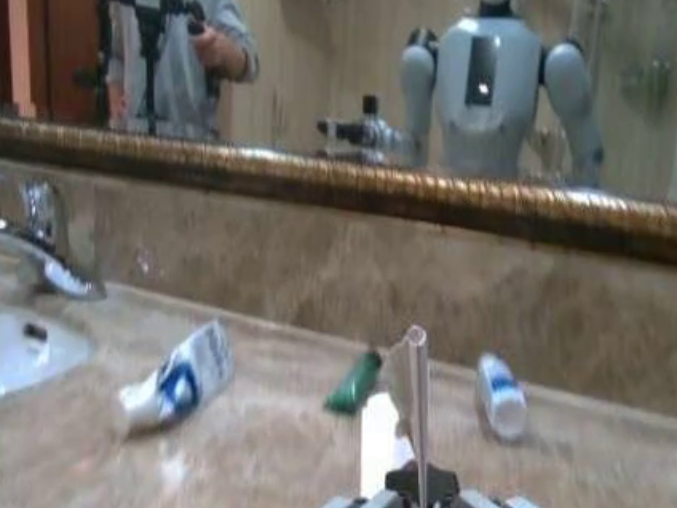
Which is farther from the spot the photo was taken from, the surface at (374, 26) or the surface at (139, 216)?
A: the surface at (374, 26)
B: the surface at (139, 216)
A
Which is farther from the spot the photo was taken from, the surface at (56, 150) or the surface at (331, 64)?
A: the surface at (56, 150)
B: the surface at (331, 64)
B
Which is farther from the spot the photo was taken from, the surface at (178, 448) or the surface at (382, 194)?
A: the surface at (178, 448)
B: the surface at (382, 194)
B
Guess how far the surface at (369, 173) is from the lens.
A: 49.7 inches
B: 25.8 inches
B
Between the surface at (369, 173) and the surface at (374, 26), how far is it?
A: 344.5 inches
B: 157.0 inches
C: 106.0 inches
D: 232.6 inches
C
